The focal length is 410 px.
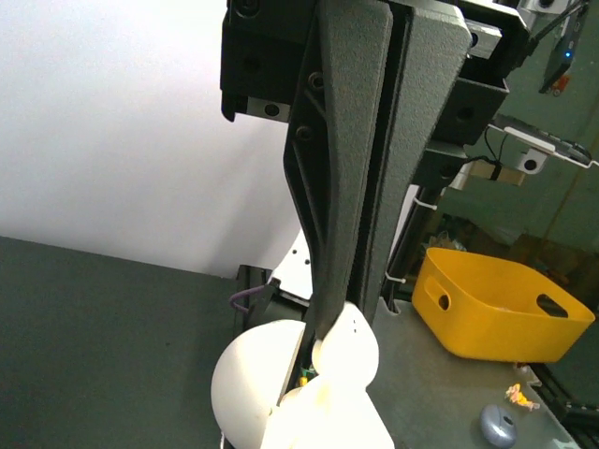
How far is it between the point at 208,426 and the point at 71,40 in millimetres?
544

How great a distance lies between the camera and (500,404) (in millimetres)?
590

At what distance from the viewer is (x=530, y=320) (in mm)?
642

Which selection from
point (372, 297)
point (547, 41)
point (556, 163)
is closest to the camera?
point (372, 297)

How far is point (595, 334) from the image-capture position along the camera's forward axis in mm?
2904

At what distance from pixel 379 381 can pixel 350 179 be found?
530mm

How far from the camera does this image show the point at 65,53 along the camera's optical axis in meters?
0.598

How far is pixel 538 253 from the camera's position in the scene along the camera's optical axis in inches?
119.54

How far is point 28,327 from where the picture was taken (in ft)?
1.646

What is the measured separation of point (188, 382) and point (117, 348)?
0.099 metres

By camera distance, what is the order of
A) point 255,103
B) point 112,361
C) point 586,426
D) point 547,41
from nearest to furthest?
1. point 255,103
2. point 112,361
3. point 586,426
4. point 547,41

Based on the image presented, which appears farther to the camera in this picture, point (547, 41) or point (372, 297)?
point (547, 41)

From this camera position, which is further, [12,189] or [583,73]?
[583,73]

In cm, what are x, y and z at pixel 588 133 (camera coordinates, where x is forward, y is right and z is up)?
(263.0, 197.2, 62.4)

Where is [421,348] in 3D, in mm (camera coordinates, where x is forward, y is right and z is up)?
(676, 208, -211)

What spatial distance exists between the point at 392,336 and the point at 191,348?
0.335 m

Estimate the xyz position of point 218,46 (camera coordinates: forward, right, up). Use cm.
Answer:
(60.9, -11.8, 26.2)

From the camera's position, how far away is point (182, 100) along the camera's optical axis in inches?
24.91

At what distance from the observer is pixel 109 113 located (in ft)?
2.072

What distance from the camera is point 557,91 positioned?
2469 millimetres

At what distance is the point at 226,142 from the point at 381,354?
0.417 meters

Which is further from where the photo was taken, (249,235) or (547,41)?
(547,41)
